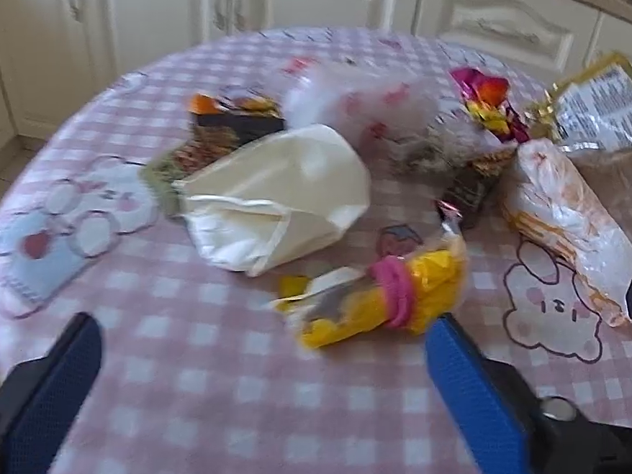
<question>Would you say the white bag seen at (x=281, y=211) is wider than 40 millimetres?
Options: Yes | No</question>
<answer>Yes</answer>
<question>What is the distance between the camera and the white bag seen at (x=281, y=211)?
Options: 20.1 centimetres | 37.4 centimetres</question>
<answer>20.1 centimetres</answer>
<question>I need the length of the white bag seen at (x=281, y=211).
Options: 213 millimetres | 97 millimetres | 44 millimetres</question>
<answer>97 millimetres</answer>
